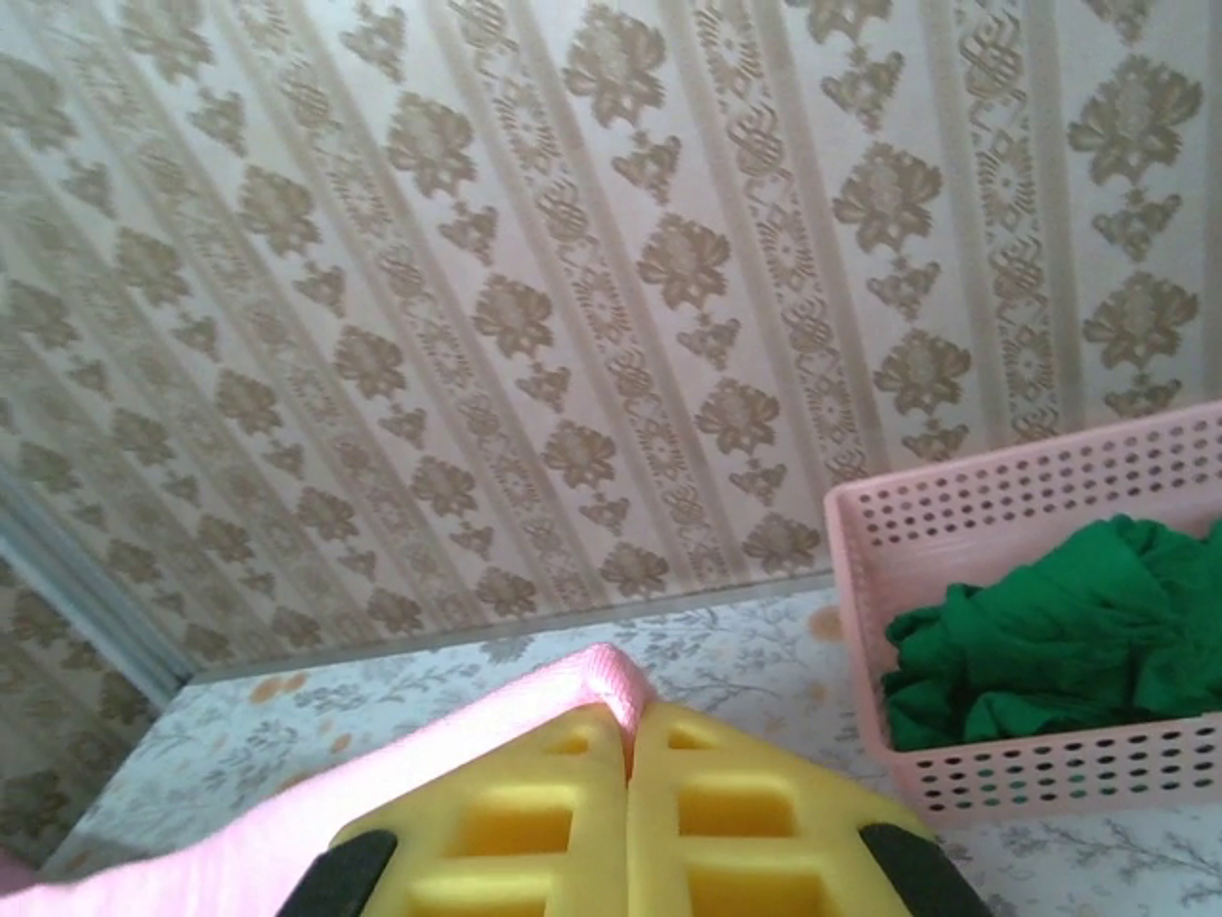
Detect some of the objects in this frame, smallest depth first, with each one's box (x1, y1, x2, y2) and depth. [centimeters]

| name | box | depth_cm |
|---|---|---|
| green cloth | [882, 516, 1222, 751] | 41.4 |
| pink plastic basket | [827, 401, 1222, 827] | 61.0 |

